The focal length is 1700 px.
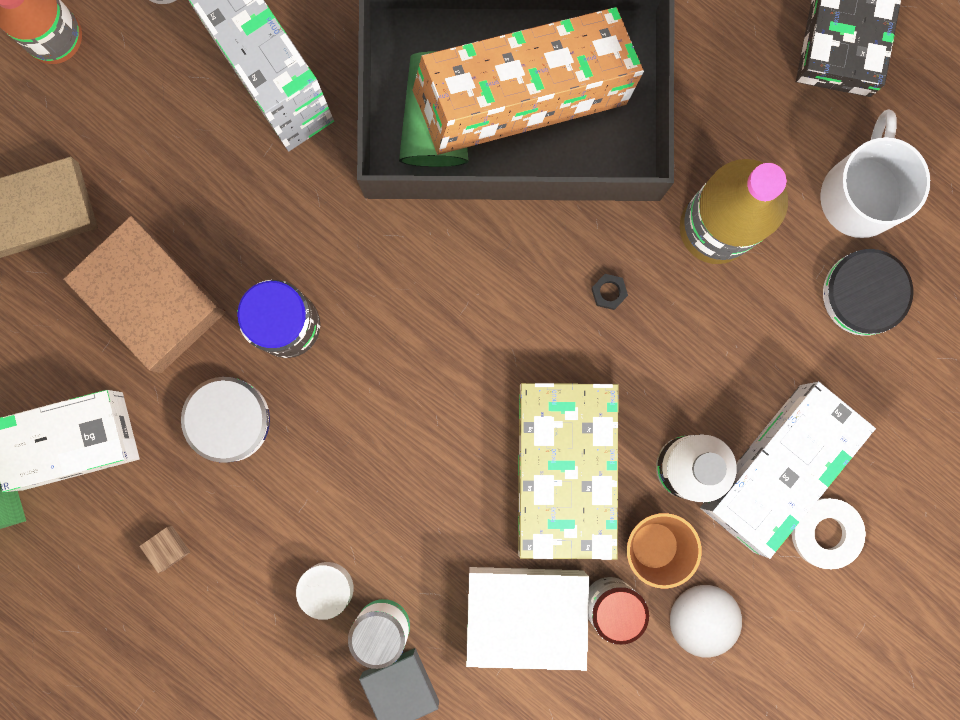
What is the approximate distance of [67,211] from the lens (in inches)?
66.68

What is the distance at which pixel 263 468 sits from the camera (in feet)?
5.636

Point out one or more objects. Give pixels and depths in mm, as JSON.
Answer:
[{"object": "bottle", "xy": [734, 210], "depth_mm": 1509}, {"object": "nut", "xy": [620, 287], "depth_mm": 1712}]

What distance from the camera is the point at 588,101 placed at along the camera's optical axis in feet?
5.481

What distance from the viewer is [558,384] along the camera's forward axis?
1.653 meters

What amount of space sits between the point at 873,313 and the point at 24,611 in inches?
35.39

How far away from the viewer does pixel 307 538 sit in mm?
1715

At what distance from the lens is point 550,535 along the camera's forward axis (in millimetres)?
1646

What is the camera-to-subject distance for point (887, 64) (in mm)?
1679

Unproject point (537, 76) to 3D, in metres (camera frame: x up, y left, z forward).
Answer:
(0.271, -0.055, 1.627)

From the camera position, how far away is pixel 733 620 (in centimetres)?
165.1

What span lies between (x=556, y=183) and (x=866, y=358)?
0.374 metres

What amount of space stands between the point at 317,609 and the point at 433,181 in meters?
0.430

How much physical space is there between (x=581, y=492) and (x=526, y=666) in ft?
0.572

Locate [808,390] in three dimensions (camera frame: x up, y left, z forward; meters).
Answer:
(-0.029, -0.317, 1.647)
